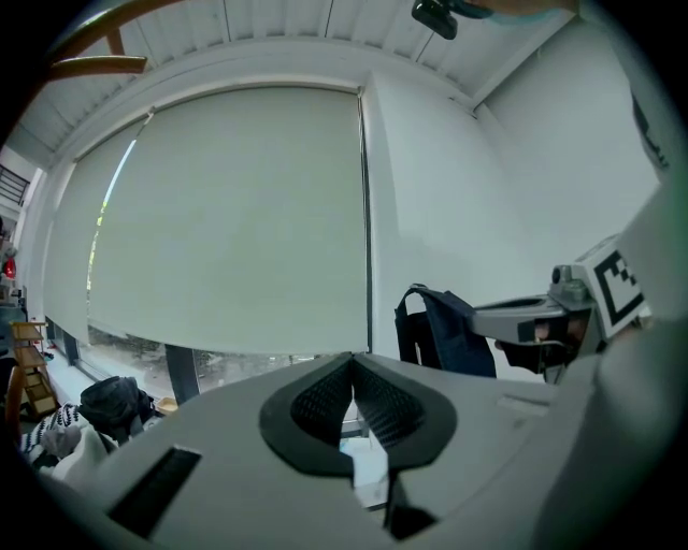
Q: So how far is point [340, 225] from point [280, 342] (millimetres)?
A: 530 mm
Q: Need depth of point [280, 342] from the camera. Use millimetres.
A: 562 mm
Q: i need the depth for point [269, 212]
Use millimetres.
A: 612 mm
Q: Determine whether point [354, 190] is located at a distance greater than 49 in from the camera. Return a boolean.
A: false
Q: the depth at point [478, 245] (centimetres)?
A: 41.8 cm
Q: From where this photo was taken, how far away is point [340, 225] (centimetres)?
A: 67.3 cm
